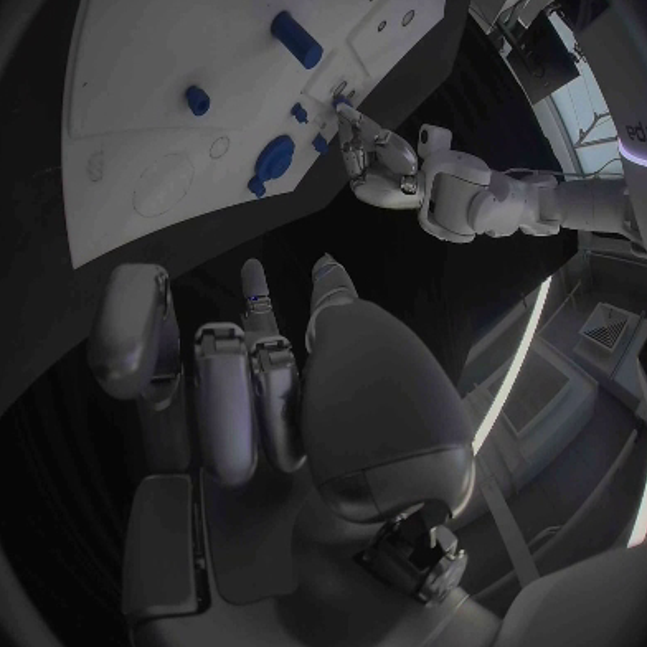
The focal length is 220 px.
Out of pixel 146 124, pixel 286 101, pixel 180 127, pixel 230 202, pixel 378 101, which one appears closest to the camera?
pixel 146 124

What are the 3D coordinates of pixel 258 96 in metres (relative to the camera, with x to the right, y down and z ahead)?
(-0.053, -0.151, 0.140)

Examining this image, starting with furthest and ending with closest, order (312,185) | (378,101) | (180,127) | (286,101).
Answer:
1. (312,185)
2. (378,101)
3. (286,101)
4. (180,127)

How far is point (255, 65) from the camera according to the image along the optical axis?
0.111 metres

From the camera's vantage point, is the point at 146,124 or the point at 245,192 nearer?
the point at 146,124

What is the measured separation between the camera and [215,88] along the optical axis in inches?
4.12

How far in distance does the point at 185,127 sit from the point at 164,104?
39mm

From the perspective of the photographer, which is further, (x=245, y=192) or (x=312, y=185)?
(x=312, y=185)

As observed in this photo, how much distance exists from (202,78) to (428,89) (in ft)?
2.145

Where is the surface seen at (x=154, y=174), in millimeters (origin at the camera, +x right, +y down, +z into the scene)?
(-138, -97, 131)

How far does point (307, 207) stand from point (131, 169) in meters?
0.552

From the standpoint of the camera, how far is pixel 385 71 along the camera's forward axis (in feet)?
0.830

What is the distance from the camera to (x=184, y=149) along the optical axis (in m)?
0.139

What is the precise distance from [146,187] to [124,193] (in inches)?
0.80

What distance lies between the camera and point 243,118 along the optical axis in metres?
0.150

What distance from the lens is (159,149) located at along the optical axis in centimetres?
11.8

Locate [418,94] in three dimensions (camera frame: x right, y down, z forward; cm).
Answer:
(26.4, -49.0, 44.2)

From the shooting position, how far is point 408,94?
40.5 centimetres

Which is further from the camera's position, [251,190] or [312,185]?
[312,185]

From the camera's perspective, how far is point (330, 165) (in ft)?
1.541

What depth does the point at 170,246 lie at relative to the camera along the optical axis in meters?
0.237

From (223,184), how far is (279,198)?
0.201 meters

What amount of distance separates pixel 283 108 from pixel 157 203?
15.4 cm
